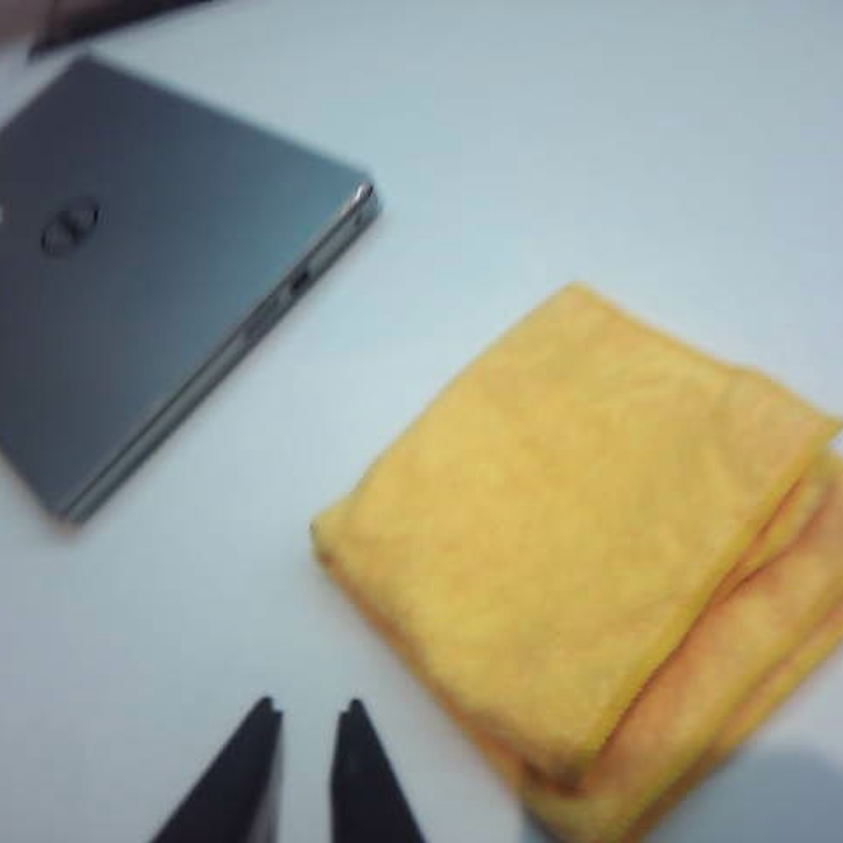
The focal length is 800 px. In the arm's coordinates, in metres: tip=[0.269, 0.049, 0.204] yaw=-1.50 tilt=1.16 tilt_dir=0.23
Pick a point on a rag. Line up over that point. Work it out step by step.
Rag: pixel (615, 564)
Where the gripper would land: below the picture
Offset right in the picture: about 0.026 m
Offset up in the picture: about 0.084 m
Picture right, in the arm's axes = (cos(yaw), sin(yaw)) = (cos(-1.50), sin(-1.50)) = (0.071, -0.997)
Picture up, in the arm's axes = (-sin(yaw), cos(yaw)) = (0.997, 0.071)
Move = offset right * picture right + offset up * picture up = 0.026 * (0.071, -0.997) + 0.084 * (0.997, 0.071) = (0.086, -0.020) m
Goal = tip + move = (0.269, 0.049) + (0.086, -0.020) = (0.355, 0.029) m
Length of the move = sqrt(0.086^2 + (-0.020)^2) = 0.088 m
Lined up before moving (within 0.02 m)? 0.088 >= 0.02, so no
